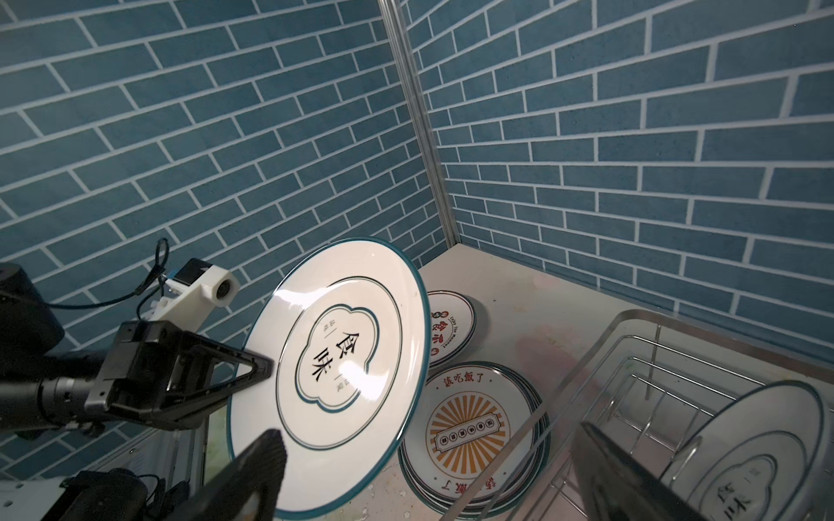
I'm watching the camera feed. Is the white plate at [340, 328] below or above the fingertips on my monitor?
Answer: The white plate at [340, 328] appears above the fingertips in the frame.
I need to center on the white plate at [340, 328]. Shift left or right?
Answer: For alignment with the white plate at [340, 328], the direction of travel is left.
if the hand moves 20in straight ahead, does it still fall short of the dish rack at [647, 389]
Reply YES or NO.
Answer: NO
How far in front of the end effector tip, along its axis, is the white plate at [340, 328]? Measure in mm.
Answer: Only counting the approach direction, the white plate at [340, 328] is forward of the fingertip plane by 140mm.
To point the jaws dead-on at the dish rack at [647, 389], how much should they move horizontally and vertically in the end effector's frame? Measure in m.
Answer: To line the gripper up with the dish rack at [647, 389] in its own frame, it should move 0.294m to the right and 0.211m down.
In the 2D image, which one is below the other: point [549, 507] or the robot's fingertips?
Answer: Point [549, 507] appears below the robot's fingertips in the 2D image.
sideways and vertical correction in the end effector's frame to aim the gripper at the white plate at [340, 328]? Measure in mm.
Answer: The in-plane displacement from the gripper axis to the white plate at [340, 328] amounts to 68mm to the left and 63mm down.
